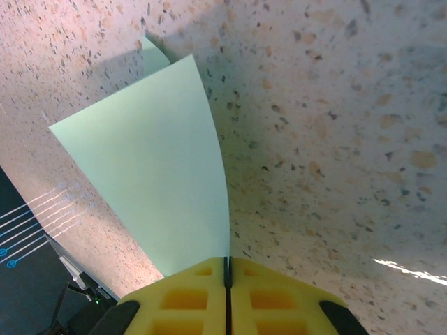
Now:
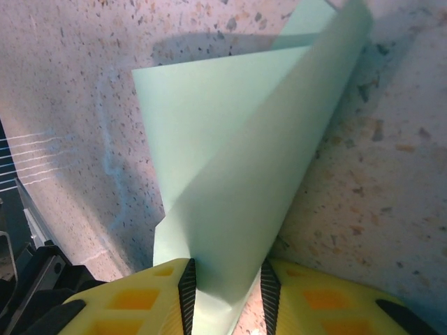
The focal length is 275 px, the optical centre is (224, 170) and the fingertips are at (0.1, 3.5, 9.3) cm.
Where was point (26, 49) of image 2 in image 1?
[3, 122]
